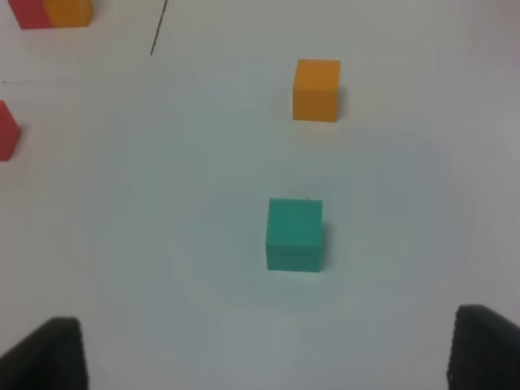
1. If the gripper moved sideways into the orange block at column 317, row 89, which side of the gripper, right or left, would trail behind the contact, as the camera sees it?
Left.
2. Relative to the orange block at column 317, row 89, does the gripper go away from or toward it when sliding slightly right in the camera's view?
Toward.
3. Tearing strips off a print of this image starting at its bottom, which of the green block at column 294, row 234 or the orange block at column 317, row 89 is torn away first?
The green block.
